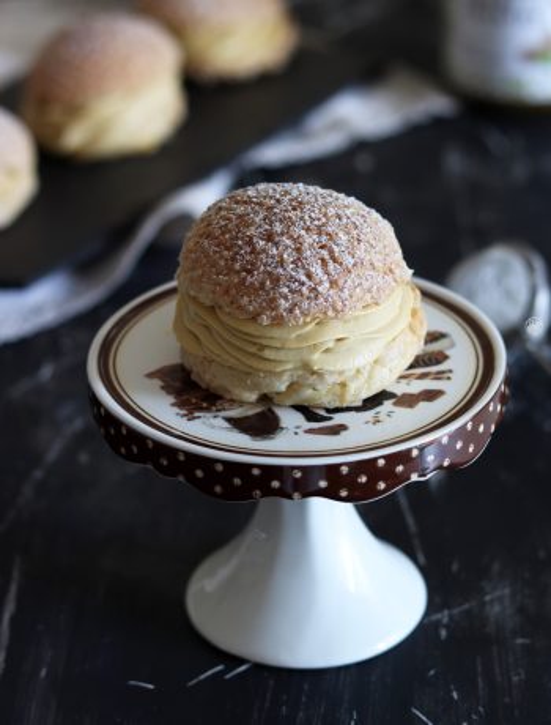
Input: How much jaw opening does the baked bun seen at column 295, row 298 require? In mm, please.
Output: About 74 millimetres.
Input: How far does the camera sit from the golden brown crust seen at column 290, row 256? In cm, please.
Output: About 49.1 centimetres.
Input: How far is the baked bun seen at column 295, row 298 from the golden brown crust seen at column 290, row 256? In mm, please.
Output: About 13 millimetres.
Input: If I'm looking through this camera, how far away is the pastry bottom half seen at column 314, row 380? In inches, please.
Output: About 19.5 inches.
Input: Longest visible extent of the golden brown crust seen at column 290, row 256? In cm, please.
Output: About 6.4 centimetres.
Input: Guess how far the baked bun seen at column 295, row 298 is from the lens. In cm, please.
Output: About 48.8 centimetres.
